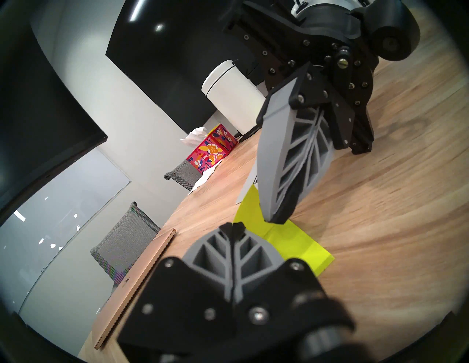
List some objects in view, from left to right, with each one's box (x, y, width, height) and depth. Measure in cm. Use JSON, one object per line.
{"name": "gray mesh chair", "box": [90, 202, 70, 90], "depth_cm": 100.7}
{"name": "rose gold laptop", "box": [92, 229, 84, 120], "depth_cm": 28.5}
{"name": "large black screen", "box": [106, 0, 157, 133], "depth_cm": 98.3}
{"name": "gray mesh chair", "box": [164, 160, 38, 31], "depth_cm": 95.0}
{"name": "colorful tissue box", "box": [187, 124, 51, 49], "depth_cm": 76.7}
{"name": "white cylindrical container", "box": [202, 60, 63, 75], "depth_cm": 63.5}
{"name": "yellow sticky note", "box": [233, 185, 101, 91], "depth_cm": 13.2}

